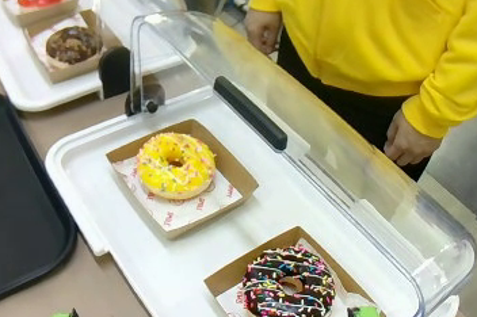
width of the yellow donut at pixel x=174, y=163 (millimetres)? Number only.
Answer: 89
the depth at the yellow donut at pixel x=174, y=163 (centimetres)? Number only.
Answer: 58.6
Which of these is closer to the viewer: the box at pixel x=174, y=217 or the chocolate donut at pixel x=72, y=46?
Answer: box
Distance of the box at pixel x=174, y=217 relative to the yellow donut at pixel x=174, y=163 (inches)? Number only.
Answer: 2.8
